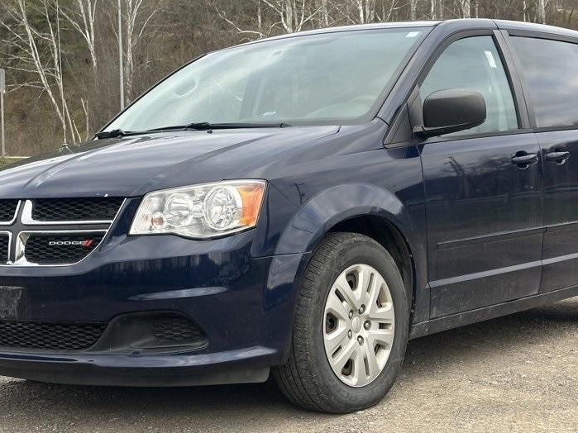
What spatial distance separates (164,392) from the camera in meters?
4.84

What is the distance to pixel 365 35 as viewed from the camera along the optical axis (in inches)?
208

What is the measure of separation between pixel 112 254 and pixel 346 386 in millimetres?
1137

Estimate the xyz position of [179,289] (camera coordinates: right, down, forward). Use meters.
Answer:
(-0.42, 0.28, 3.86)

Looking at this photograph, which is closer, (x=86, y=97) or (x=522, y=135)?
(x=522, y=135)

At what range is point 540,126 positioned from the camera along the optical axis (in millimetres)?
5571

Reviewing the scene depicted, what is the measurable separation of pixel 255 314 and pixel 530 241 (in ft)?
6.52

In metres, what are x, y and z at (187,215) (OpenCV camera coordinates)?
(-0.39, 0.00, 3.93)

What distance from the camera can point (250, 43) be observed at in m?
5.86

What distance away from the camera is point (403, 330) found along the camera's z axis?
452cm

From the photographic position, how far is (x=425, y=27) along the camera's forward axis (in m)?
5.19

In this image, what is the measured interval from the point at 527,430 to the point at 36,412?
213cm

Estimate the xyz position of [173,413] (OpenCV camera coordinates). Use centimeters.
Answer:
(-50, 85, 442)

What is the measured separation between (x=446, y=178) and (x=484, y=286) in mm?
637

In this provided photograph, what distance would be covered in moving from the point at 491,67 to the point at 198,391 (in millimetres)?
2300

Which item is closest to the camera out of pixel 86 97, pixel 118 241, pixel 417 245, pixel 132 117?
pixel 118 241

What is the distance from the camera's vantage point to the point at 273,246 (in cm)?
397

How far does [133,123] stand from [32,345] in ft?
5.45

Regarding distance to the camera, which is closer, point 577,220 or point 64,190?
point 64,190

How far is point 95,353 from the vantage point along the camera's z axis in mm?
3997

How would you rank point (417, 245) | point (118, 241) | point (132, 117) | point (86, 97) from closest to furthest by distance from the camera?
point (118, 241)
point (417, 245)
point (132, 117)
point (86, 97)

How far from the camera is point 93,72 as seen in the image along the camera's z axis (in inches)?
1829
